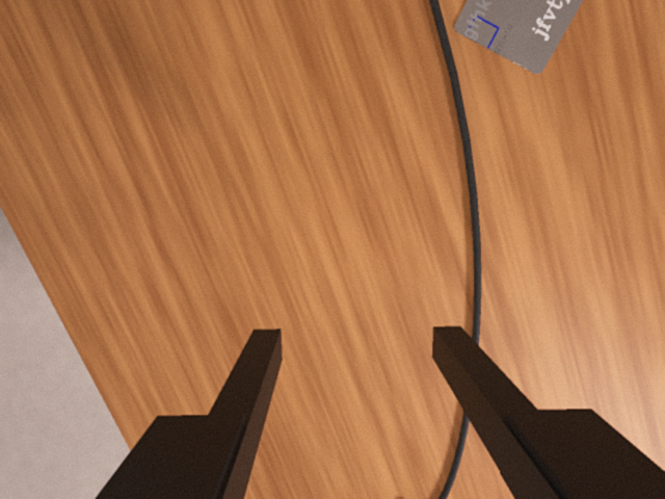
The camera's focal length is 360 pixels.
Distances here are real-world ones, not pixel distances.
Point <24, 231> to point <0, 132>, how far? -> around 2.4 in
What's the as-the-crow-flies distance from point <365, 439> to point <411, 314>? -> around 3.8 in
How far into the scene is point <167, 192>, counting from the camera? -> around 8.6 in
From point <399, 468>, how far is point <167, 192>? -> around 9.4 in
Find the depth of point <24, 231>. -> around 9.0 in
